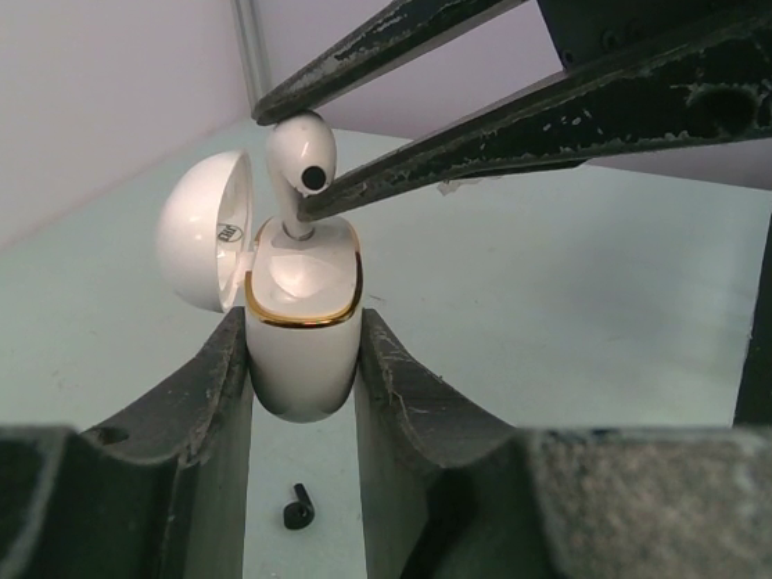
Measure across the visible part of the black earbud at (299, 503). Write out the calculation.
Real size: about 2.7 cm
Edge pixels: (299, 484), (299, 529)
Apparent size = 529 - 484 = 45 px
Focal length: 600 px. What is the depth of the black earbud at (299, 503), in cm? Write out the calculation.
Depth = focal length * real size / apparent size = 600 * 2.7 / 45 = 36.0 cm
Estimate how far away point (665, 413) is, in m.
0.38
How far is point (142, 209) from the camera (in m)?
0.72
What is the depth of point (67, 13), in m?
0.69
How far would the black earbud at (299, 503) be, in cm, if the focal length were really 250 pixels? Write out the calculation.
Depth = focal length * real size / apparent size = 250 * 2.7 / 45 = 15.0 cm
